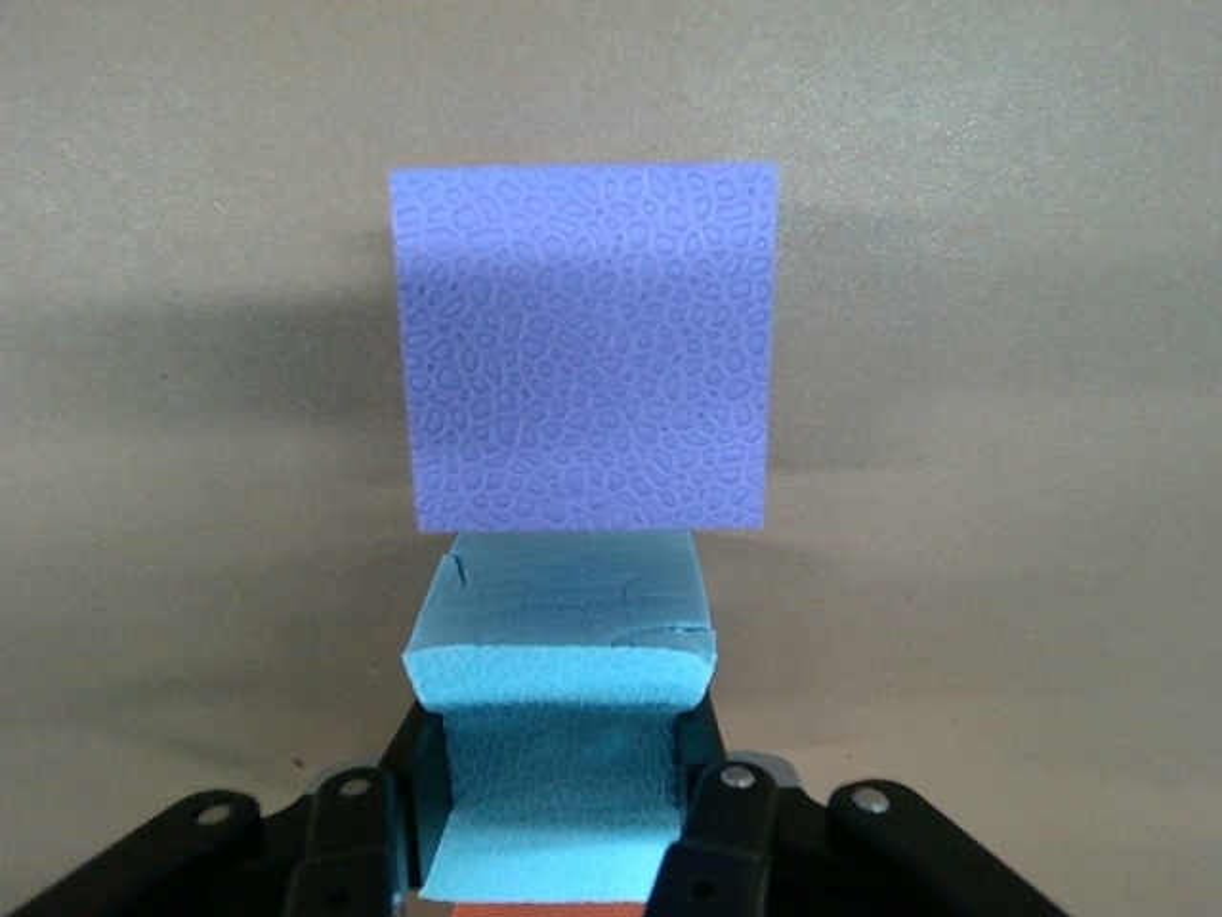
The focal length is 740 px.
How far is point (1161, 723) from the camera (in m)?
0.202
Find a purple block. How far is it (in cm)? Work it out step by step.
Pixel: (587, 304)
Endpoints: (403, 350), (770, 345)
Size in pixels = sqrt((770 - 403)^2 + (350 - 345)^2) = 367 px
Real size: about 5.8 cm
Depth = focal length * real size / size in pixels = 740 * 5.8 / 367 = 11.7 cm
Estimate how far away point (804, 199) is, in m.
0.168
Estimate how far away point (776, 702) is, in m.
0.202
